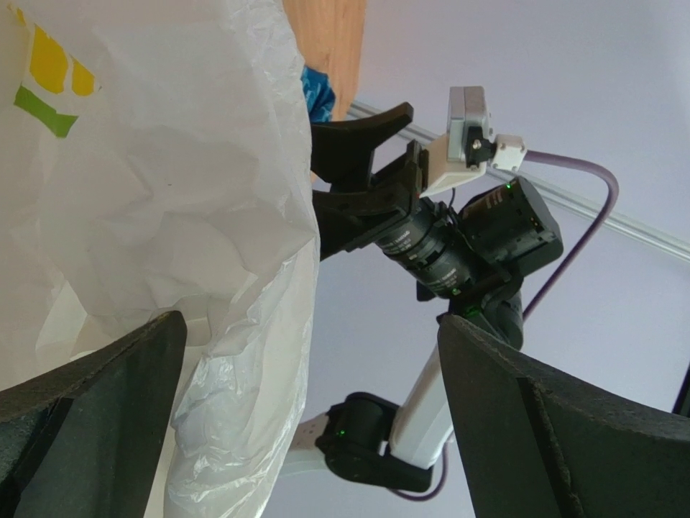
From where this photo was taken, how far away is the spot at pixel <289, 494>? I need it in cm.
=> I'd estimate 100.9 cm.
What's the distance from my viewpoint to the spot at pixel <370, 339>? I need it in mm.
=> Around 1067 mm.
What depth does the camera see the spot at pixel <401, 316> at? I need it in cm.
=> 107.0 cm or so.
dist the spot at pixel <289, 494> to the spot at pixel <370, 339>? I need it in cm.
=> Around 38.4 cm, point to point.
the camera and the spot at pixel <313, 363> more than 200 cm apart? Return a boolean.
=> false
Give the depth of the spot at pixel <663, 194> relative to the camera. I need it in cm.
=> Looks like 99.6 cm.
